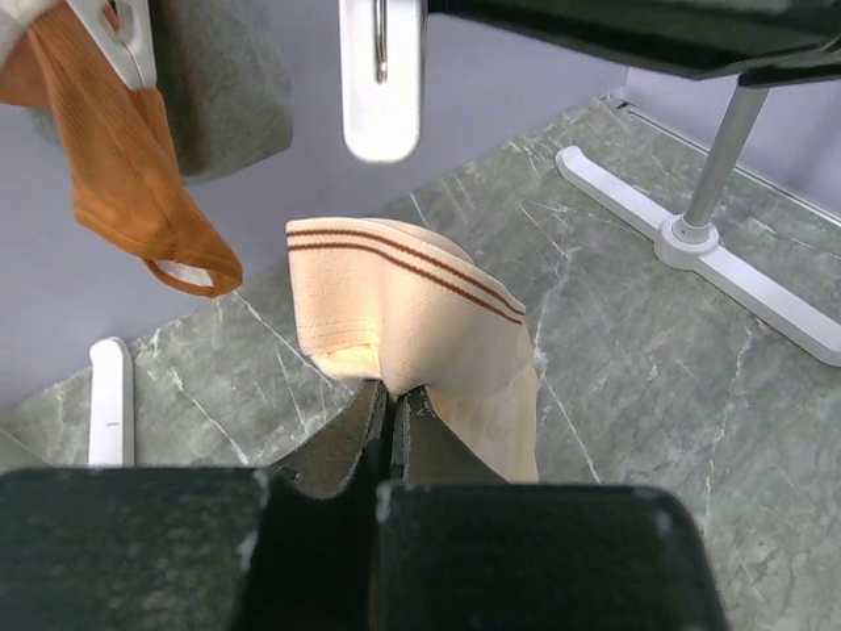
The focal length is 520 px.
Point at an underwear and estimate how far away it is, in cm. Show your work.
Pixel: (408, 309)
Opposite edges: (389, 392), (468, 257)
Span in the image = sqrt((468 - 389)**2 + (392 - 257)**2) = 156 px
Real span ~ 3.8 cm
Distance from the camera = focal length * real span / span in the image = 520 * 3.8 / 156 = 12.7 cm
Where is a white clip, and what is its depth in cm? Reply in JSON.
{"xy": [383, 79], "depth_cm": 9.6}
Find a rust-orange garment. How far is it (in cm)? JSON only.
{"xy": [124, 172], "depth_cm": 21.3}
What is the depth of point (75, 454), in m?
0.459
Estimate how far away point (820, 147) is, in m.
0.588
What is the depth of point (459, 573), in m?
0.030
